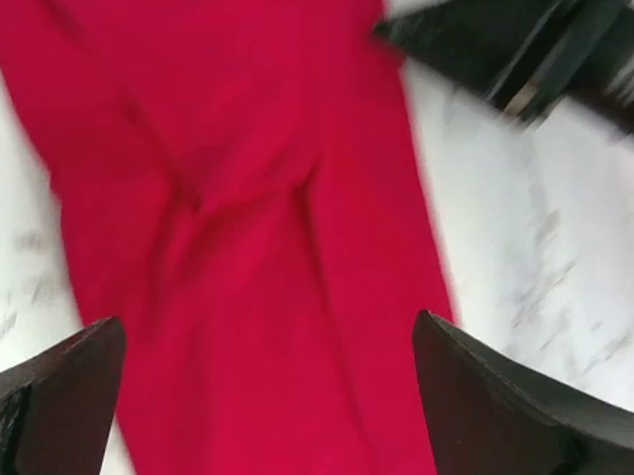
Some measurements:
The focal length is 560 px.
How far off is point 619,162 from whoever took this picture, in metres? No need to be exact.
0.47 m.
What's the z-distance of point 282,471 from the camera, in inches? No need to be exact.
12 in.
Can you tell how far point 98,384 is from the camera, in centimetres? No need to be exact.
12 cm.
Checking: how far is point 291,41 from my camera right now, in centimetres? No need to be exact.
32 cm.
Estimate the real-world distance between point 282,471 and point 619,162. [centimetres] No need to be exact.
36 cm.
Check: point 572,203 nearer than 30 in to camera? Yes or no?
Yes.
